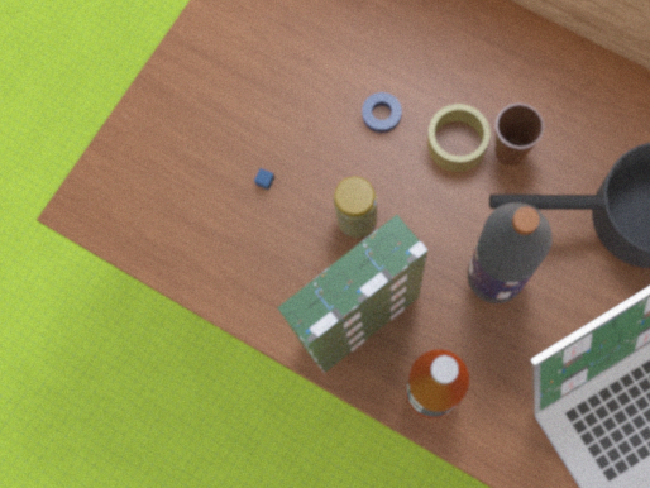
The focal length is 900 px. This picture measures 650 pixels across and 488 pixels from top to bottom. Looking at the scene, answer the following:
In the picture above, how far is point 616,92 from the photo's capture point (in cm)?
141.0

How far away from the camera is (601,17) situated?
1361mm

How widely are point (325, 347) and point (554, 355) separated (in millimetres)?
287

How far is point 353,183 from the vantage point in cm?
127.0

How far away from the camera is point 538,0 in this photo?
141.8 centimetres

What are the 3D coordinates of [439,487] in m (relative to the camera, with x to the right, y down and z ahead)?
(0.248, 0.528, 1.957)

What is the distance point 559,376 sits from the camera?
3.924 feet

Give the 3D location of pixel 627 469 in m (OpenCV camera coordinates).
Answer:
(0.427, 0.319, 1.258)

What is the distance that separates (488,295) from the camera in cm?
129.7

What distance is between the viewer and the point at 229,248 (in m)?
1.390

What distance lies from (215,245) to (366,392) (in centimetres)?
32.0

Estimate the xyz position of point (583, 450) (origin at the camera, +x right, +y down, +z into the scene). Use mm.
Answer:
(367, 294, 1270)

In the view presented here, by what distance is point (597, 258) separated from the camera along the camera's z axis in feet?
4.421

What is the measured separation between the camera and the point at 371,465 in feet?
6.492
